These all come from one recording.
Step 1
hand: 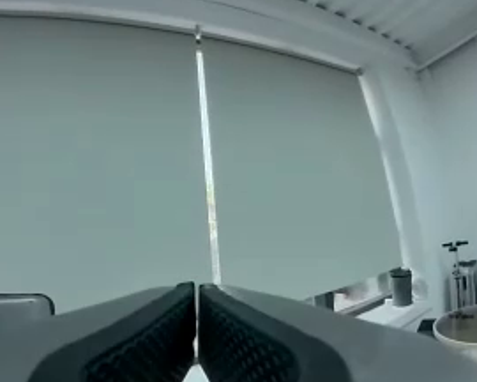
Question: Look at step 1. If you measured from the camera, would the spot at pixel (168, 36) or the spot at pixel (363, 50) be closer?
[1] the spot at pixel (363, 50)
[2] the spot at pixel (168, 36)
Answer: 2

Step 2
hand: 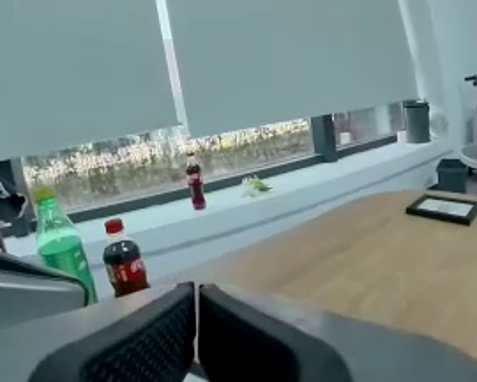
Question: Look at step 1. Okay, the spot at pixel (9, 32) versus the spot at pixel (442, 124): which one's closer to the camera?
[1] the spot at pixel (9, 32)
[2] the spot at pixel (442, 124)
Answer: 1

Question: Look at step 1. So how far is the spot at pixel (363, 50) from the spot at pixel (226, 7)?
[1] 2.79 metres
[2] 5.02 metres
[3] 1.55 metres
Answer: 3

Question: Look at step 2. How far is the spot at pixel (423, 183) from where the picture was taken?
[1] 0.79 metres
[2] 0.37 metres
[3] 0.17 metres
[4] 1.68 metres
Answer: 4

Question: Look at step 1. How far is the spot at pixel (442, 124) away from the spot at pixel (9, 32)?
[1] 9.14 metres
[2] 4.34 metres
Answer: 2

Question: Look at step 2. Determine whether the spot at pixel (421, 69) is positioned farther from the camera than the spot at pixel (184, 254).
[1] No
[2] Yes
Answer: 2

